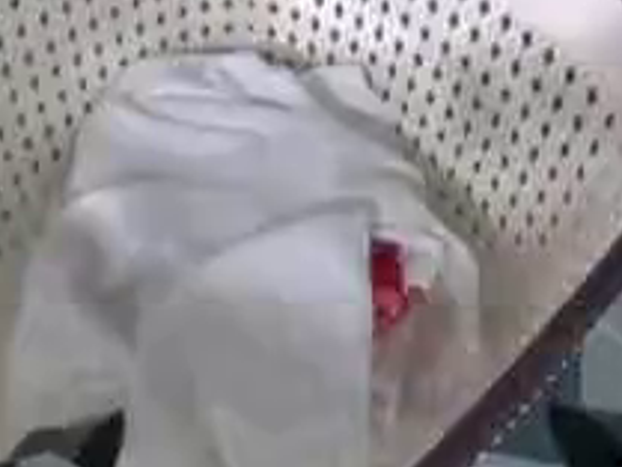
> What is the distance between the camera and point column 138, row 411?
Approximately 473 mm
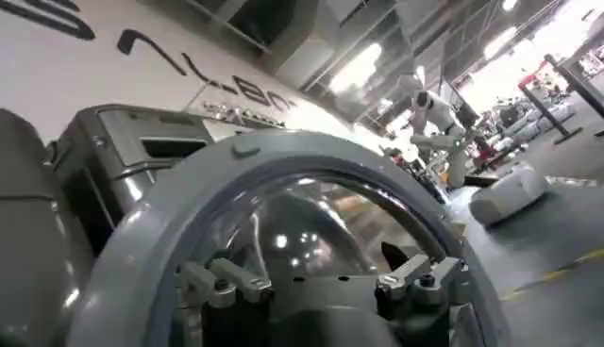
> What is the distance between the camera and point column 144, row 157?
Approximately 461 mm
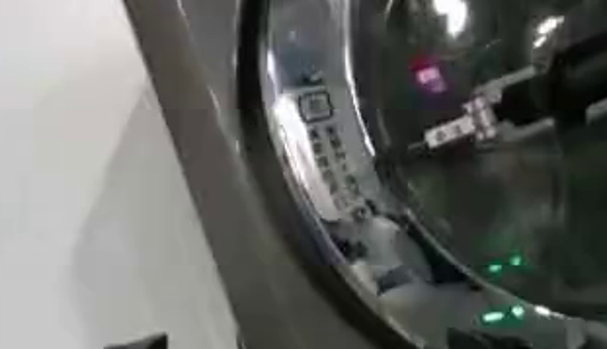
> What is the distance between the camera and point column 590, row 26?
Approximately 543 mm
